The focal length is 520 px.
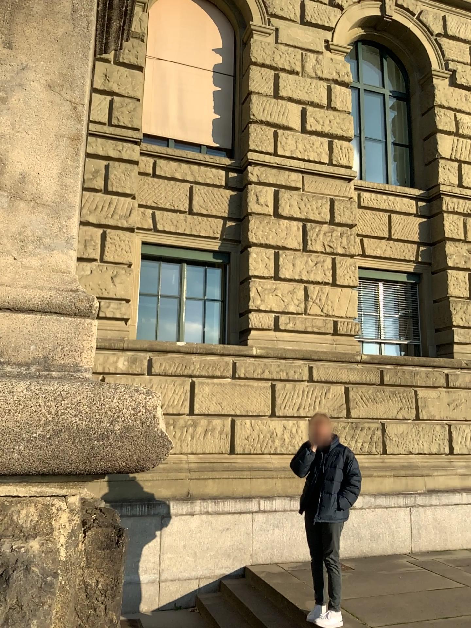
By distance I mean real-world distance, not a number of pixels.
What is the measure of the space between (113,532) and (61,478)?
6.2 inches

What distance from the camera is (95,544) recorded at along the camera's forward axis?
95cm

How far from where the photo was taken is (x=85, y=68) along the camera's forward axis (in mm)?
1136

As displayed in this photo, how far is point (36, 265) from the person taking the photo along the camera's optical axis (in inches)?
40.2

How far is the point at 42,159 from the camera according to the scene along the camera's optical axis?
1064mm

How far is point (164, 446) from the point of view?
2.80 ft

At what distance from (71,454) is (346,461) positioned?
173 inches

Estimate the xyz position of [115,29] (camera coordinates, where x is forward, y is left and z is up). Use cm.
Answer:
(150, 34, 80)

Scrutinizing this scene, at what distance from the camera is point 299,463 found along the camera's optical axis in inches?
196

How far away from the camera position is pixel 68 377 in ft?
2.89

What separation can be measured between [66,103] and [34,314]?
46cm

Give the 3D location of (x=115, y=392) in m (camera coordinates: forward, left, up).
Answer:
(0.84, 0.19, -0.14)

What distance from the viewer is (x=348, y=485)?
15.7 ft

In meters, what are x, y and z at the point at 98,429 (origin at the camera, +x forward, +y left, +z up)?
(0.81, 0.21, -0.19)

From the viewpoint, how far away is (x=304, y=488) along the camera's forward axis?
4957 mm
